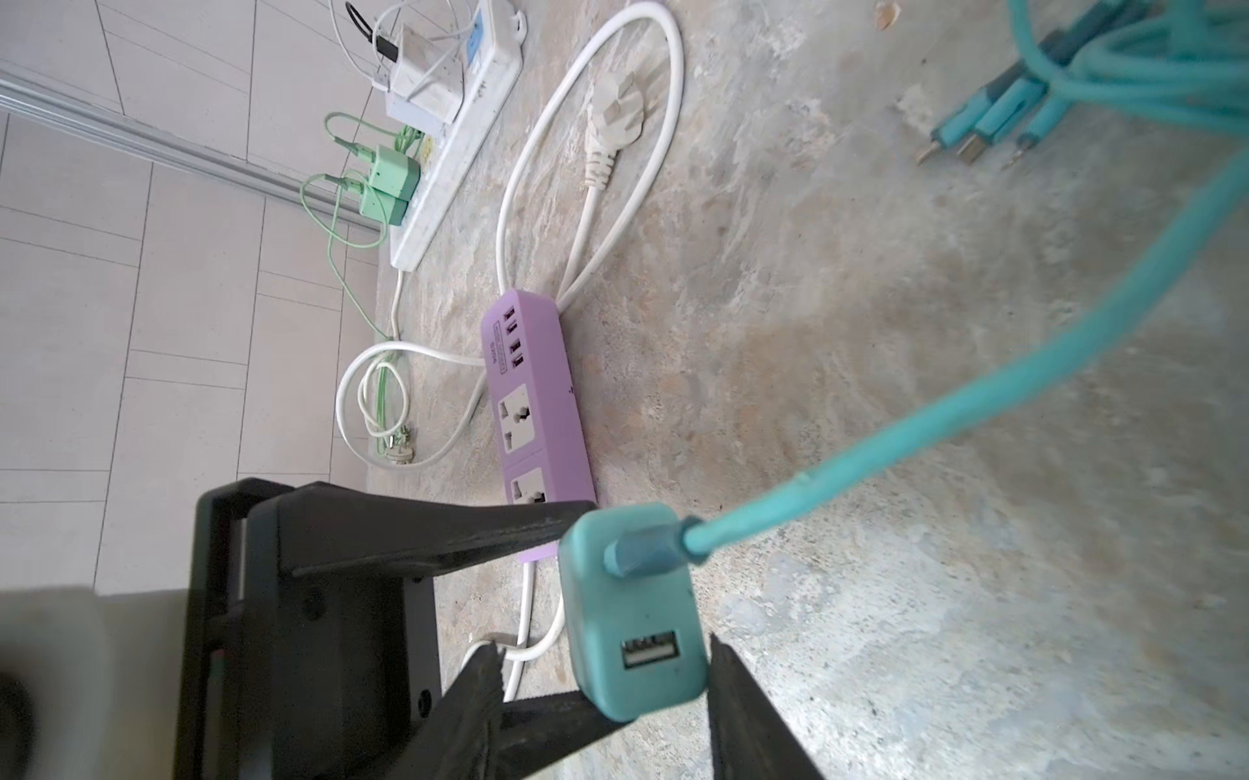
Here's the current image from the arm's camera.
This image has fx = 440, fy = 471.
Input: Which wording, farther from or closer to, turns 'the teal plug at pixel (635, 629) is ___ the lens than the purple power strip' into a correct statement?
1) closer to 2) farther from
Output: 1
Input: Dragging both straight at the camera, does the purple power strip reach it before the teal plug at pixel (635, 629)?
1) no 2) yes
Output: 1
